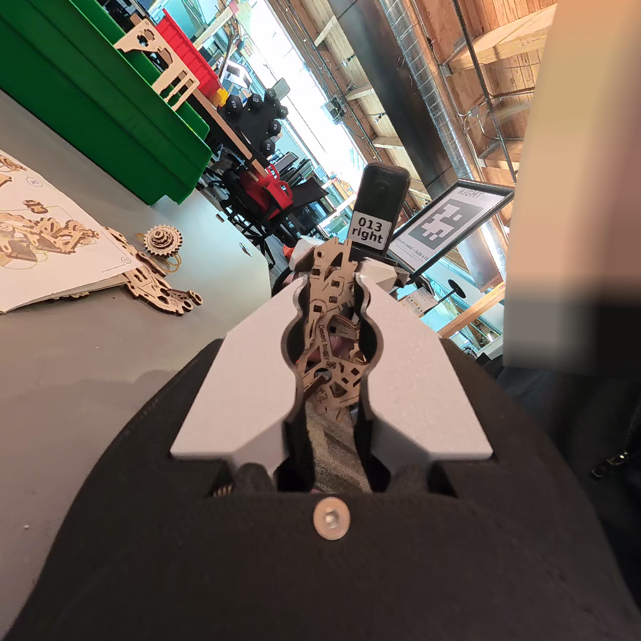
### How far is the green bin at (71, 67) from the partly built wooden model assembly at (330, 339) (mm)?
351

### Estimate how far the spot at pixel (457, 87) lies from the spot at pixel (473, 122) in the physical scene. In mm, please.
472

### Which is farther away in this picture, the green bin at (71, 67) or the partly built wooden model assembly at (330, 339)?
green bin

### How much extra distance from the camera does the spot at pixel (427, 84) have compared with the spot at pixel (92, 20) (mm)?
2799

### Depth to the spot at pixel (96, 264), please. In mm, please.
205

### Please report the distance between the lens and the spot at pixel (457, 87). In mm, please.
3552

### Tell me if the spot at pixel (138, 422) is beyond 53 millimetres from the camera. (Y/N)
Y

